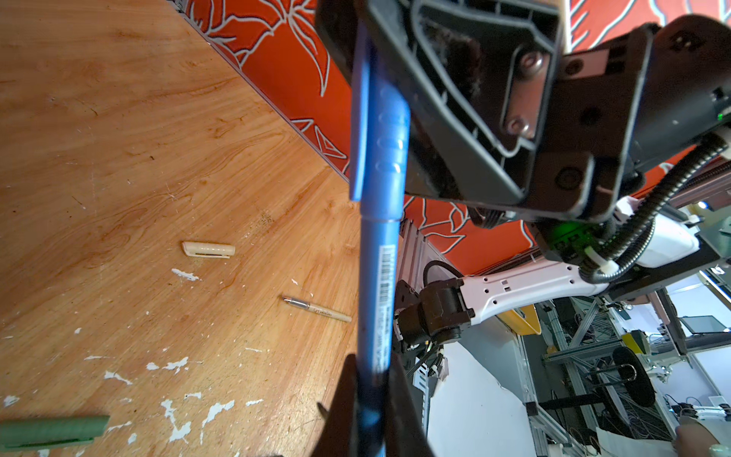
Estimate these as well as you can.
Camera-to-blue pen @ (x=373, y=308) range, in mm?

74 millimeters, roughly.

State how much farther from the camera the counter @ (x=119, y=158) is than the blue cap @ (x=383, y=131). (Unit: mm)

Roughly 249 millimeters.

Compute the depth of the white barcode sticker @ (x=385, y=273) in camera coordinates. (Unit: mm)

Around 73 millimeters.

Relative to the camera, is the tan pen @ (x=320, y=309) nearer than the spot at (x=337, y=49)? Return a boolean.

false

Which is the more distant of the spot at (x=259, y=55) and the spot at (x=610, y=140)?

The farther one is the spot at (x=259, y=55).

